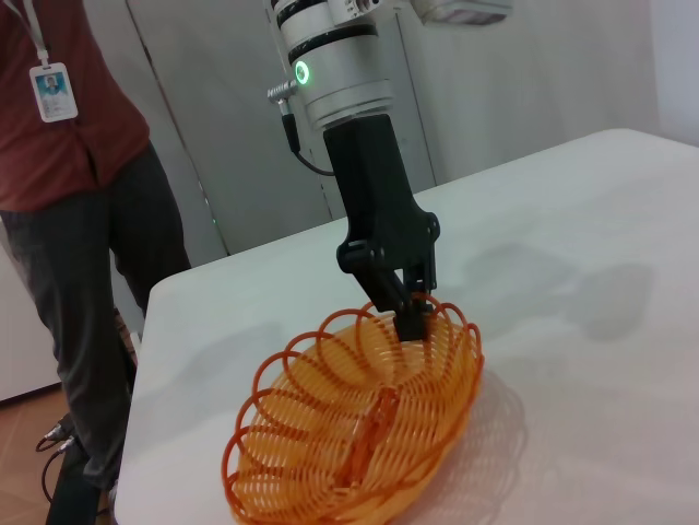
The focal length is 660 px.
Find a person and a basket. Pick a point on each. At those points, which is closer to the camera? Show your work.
Person: at (64, 218), depth ≈ 114.8 cm
Basket: at (362, 436), depth ≈ 38.0 cm
Comparison: 38.0 < 114.8
Answer: basket
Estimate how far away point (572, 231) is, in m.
0.603
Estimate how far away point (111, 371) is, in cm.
132.0
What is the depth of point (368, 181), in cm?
39.9
